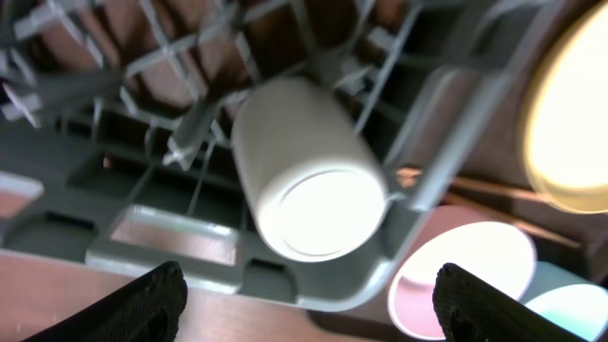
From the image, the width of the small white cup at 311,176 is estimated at 5.8 cm.
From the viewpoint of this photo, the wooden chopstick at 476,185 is 26.1 cm away.
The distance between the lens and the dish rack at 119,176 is 19.5 cm.
